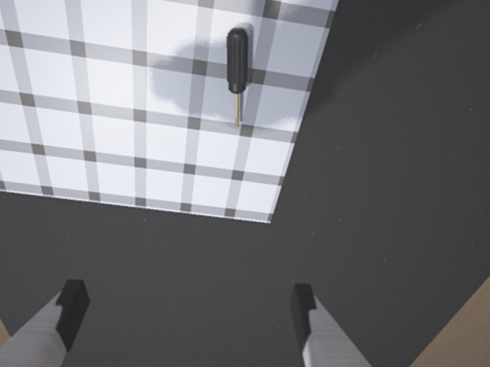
[INFO] the screwdriver or the spot at (222,242) closer to end-of-arm tool: the screwdriver
[INFO] jaw tips to the spot at (265,225) forward along the gripper's pointing direction: 23.4 cm
[INFO] side shift to align with the spot at (265,225): right: 6.5 cm
